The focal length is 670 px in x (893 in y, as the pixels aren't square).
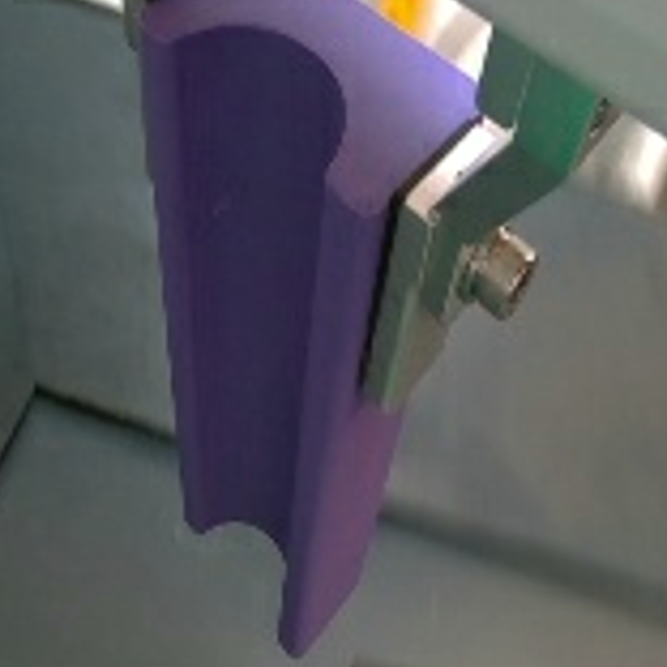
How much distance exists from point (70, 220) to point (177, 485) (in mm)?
148

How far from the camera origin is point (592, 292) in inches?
19.04

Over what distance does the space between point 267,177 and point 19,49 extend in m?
0.36

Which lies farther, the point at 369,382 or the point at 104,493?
the point at 104,493

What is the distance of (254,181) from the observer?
15.2cm

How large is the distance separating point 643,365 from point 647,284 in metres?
0.04

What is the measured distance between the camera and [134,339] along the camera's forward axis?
419 millimetres

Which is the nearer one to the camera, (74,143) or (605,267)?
(74,143)

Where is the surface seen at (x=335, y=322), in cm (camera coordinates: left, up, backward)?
(0.0, 0.1, -11.8)

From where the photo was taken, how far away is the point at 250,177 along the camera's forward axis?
0.496 feet

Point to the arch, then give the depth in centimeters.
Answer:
(275, 305), 17.5 centimeters

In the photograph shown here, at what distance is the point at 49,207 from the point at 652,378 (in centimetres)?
41.2

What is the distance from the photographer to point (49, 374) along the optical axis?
40.6cm

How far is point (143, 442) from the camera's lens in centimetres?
41.5

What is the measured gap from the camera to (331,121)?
0.411ft

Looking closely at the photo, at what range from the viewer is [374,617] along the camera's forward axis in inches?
15.17

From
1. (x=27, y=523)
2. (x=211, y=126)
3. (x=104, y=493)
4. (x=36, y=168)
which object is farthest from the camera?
(x=36, y=168)

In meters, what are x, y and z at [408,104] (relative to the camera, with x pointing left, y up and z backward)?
(-0.012, 0.029, -0.116)
